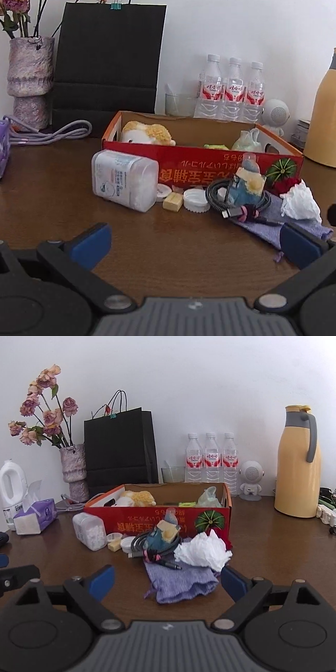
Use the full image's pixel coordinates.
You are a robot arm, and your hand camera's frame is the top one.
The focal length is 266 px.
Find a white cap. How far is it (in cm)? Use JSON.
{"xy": [195, 200], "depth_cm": 35.4}
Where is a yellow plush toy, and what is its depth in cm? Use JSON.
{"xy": [148, 134], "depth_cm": 51.7}
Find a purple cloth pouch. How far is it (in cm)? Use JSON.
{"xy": [266, 233], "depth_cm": 31.2}
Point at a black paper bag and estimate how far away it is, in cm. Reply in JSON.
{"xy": [109, 63], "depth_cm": 56.2}
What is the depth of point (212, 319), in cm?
5.3
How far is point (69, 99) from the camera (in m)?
0.57
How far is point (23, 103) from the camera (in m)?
0.55
